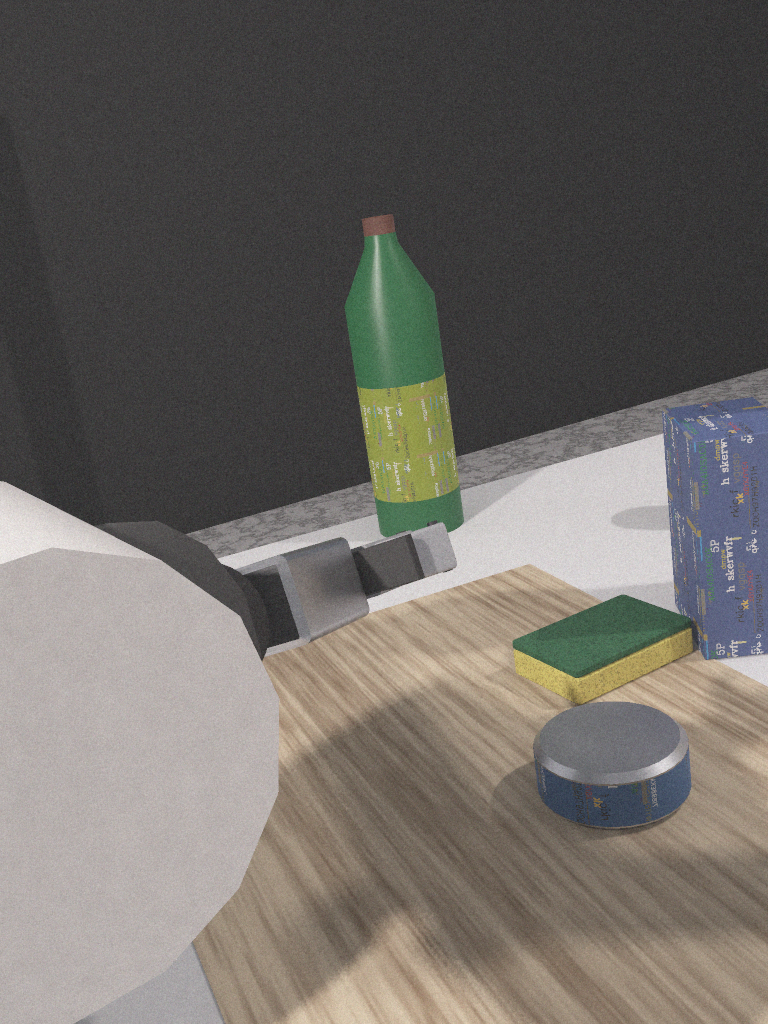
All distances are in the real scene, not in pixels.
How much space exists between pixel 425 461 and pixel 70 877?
822 millimetres

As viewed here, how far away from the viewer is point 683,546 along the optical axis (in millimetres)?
758

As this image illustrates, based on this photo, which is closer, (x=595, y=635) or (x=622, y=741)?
(x=622, y=741)

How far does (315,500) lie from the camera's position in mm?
3587

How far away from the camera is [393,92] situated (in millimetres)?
3451

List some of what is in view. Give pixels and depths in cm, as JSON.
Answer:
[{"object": "box", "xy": [720, 522], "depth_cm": 69.9}, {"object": "can", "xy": [612, 765], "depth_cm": 56.3}]

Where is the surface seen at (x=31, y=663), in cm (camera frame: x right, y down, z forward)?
(-7.2, 3.1, 21.8)

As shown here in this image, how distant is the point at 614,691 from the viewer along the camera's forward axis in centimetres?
70.9

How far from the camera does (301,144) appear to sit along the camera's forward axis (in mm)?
3348

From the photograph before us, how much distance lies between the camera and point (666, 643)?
28.61 inches

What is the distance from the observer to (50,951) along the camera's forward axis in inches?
9.12

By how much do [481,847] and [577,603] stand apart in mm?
319

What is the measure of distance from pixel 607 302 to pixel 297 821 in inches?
143.35

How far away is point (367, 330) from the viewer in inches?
39.46

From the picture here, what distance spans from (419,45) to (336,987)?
11.298 feet

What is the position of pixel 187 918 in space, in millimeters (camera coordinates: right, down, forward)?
(-46, 96, 250)

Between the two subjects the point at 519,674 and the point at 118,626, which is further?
the point at 519,674

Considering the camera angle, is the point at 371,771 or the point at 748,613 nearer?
the point at 371,771
